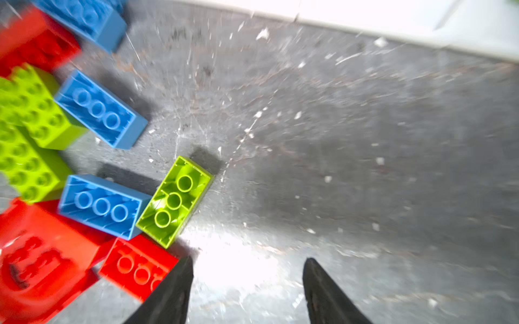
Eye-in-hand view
If the blue brick at (109, 117) were pushed sideways toward the image's nearest edge, would it go right or left?
Answer: left
Would a line sliding down from the top of the photo reach the blue brick at (109, 117) before the green brick at (184, 186)?
Answer: yes
Suppose someone nudged the green brick at (184, 186) closer to the gripper. In the camera's view, would it shift right or left?
Answer: right
Would you agree or disagree with calling it a mistake to say the green brick at (184, 186) is left of the gripper from the camera's view?
Answer: disagree
Swinging the camera to the right, is the blue brick at (109, 117) lost from view earlier or later than the middle of the current shot?
Answer: earlier
If y grows downward from the top of the photo, does the red lego at (137, 265) have a smaller y than the green brick at (184, 186)?
Answer: no
